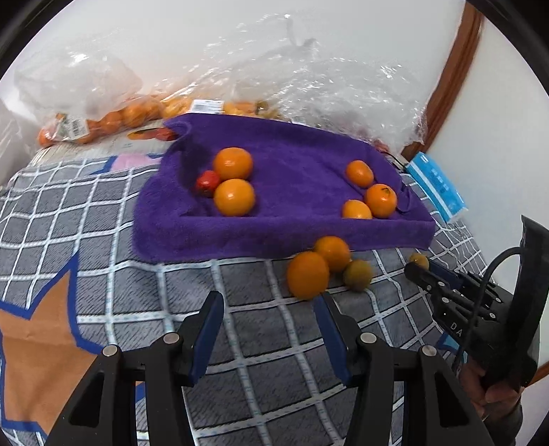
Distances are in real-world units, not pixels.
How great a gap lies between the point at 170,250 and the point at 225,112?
0.826 feet

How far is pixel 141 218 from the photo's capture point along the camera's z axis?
0.416 feet

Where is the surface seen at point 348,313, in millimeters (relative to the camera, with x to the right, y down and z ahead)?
(60, 72, 158)

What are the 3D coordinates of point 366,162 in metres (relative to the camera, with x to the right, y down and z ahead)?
(0.163, -0.110, 0.353)

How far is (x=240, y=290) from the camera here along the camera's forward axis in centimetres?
15.0

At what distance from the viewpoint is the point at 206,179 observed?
0.19m

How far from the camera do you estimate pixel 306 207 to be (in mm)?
231

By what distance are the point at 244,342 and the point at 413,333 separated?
0.16 m

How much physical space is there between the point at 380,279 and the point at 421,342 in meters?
0.08

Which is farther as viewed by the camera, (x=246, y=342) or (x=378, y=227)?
(x=378, y=227)

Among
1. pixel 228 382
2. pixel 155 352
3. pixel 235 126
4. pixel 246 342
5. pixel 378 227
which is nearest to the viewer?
pixel 155 352

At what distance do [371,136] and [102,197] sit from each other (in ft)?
1.44

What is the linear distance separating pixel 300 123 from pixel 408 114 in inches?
12.69

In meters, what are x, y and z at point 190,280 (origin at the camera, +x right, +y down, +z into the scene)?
(-0.060, 0.040, 0.142)

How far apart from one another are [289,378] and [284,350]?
20mm

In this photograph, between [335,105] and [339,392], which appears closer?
[339,392]

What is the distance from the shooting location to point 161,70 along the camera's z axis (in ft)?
0.94

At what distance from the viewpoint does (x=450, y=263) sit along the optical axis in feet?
0.79

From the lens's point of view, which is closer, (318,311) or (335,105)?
(318,311)

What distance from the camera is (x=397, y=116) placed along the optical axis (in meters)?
0.44

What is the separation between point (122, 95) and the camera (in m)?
0.20

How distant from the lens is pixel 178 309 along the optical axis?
0.416ft

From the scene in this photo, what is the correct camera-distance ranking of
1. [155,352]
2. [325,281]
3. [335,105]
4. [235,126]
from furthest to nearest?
[335,105] → [235,126] → [325,281] → [155,352]
